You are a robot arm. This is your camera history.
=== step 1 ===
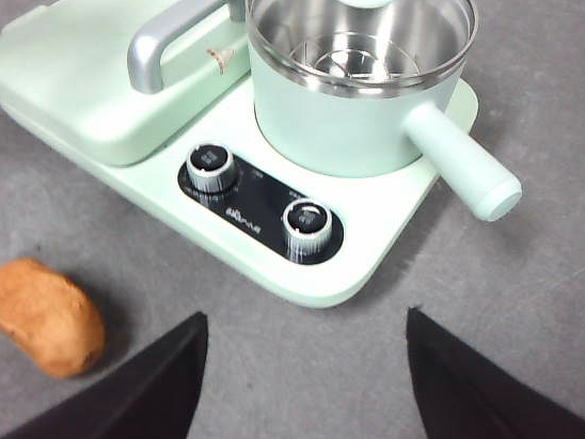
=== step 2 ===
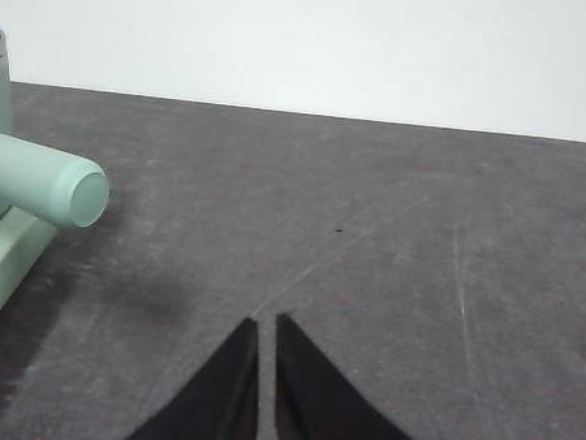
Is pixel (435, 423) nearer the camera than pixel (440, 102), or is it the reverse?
pixel (435, 423)
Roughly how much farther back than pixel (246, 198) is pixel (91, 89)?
20.3 cm
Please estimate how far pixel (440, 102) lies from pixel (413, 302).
37.7 cm
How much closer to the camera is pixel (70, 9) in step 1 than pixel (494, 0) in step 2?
23.3 cm
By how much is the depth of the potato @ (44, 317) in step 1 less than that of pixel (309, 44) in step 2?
36.7 cm
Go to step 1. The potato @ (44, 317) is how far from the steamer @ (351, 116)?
23.1 cm
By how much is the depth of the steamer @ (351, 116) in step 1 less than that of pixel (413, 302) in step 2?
9.2 cm
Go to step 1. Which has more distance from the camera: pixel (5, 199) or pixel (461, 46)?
pixel (5, 199)
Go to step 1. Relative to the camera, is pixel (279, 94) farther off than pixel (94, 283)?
no
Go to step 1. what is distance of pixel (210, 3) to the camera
36.0 cm
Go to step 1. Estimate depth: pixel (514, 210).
41.1 cm
